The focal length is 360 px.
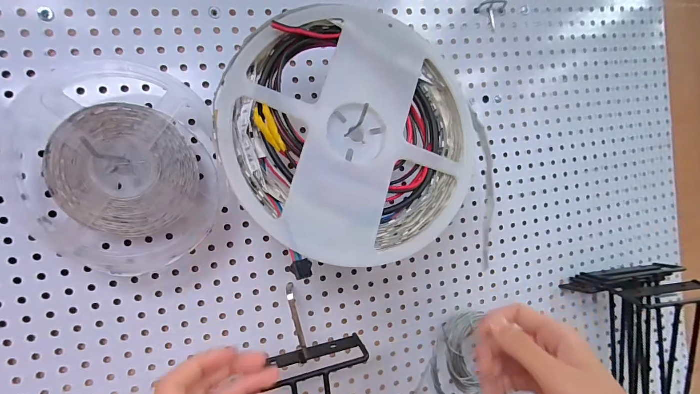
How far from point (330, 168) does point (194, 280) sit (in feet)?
0.54

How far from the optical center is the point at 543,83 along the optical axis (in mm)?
418

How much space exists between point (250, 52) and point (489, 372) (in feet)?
0.97

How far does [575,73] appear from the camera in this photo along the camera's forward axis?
431mm

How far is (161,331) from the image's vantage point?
0.31 meters

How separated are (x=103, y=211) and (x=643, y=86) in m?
0.61

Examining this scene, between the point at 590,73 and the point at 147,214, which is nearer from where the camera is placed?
the point at 147,214

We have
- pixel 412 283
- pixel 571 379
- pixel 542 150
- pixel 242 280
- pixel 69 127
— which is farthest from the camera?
pixel 542 150

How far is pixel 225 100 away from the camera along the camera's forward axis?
0.24 meters

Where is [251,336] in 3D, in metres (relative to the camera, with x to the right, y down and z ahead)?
(-0.093, 0.131, 0.330)

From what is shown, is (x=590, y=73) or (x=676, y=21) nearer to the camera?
(x=590, y=73)

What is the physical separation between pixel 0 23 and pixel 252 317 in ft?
1.02

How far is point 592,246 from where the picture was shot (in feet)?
1.45

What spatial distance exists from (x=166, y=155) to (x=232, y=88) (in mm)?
79

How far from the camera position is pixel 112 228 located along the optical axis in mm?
268

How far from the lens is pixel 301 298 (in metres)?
0.34

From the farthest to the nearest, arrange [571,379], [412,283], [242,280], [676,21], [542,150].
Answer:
1. [676,21]
2. [542,150]
3. [412,283]
4. [242,280]
5. [571,379]

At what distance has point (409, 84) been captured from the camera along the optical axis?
285 mm

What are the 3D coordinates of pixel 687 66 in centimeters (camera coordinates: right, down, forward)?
(44.7, -17.2, 47.9)

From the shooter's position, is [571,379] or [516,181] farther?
[516,181]

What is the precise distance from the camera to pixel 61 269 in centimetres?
28.4

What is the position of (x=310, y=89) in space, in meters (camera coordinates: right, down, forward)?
(-0.030, -0.080, 0.267)

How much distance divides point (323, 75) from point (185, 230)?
0.18m
